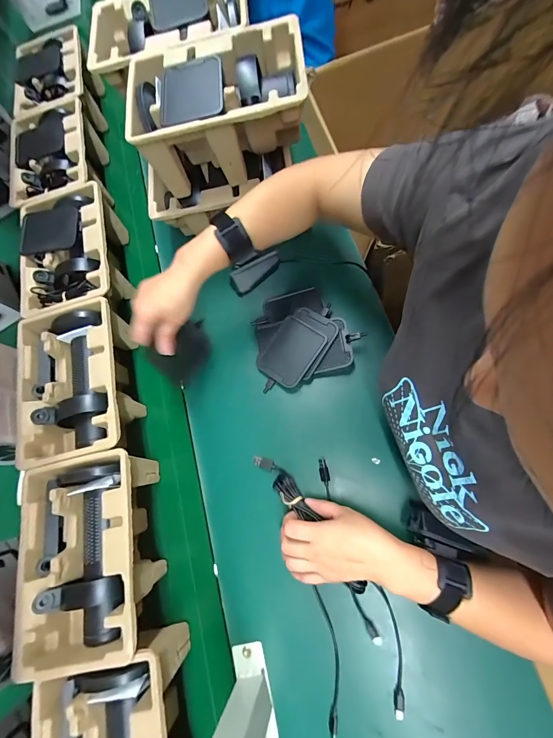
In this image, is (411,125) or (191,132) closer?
(191,132)

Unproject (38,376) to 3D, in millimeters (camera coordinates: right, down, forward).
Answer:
(-355, 12, 471)

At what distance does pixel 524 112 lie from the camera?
2.201ft

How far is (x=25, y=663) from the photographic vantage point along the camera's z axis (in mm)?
350

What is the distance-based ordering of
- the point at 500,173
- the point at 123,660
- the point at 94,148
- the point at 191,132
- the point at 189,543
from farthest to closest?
the point at 94,148
the point at 189,543
the point at 191,132
the point at 123,660
the point at 500,173

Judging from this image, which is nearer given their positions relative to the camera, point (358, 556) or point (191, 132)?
point (358, 556)

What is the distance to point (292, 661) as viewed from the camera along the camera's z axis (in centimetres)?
48.8

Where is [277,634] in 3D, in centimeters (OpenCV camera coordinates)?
(0.2, 40.4, 48.2)

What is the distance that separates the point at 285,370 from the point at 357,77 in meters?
0.640

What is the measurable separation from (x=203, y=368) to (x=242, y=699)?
44.4cm

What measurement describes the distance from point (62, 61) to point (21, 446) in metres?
0.805

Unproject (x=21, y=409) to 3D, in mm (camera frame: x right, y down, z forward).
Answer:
(-358, 57, 443)

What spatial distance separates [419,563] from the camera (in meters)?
0.331

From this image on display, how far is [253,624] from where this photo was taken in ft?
1.517

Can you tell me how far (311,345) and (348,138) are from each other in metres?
0.670

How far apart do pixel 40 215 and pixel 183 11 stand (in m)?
0.390

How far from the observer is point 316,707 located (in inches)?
19.22

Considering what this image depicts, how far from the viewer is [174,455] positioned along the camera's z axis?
53.8cm

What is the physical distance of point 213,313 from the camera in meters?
0.550

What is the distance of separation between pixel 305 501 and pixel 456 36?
92.6 centimetres

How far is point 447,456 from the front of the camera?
0.296m

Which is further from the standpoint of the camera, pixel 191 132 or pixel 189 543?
pixel 189 543

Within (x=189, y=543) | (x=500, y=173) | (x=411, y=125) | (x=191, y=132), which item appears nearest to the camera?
(x=500, y=173)
